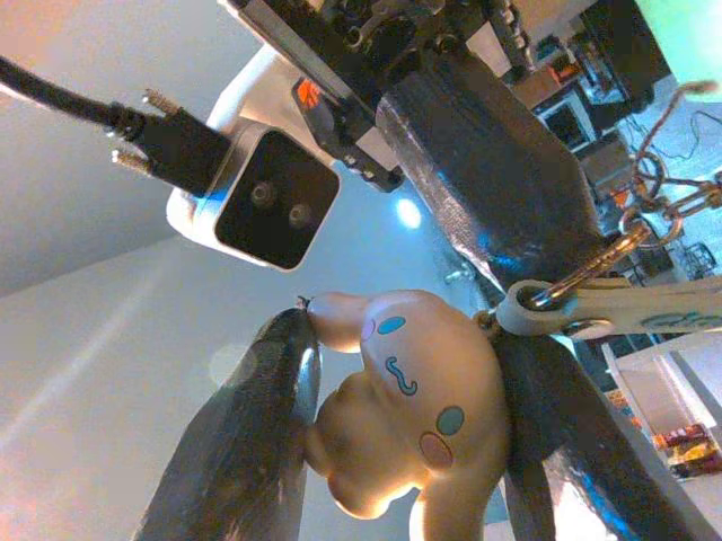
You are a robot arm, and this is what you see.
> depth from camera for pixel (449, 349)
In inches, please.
About 2.8 inches
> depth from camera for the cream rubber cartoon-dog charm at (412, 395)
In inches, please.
About 2.7 inches
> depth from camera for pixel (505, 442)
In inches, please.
About 2.9 inches
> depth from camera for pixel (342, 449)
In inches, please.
About 3.1 inches
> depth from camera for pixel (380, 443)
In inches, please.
About 3.0 inches
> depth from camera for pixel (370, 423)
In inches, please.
About 3.0 inches
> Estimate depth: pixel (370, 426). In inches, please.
About 3.0 inches
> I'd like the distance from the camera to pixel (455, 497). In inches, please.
About 2.8 inches
